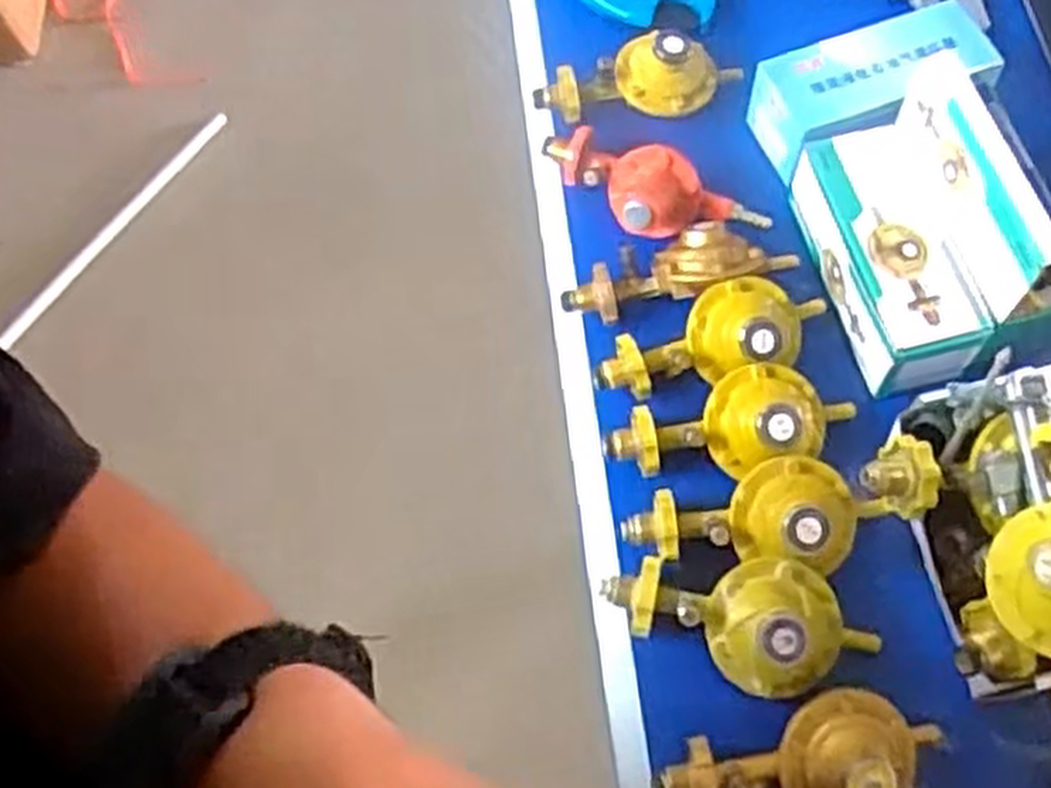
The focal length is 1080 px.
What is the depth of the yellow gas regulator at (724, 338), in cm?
76.2
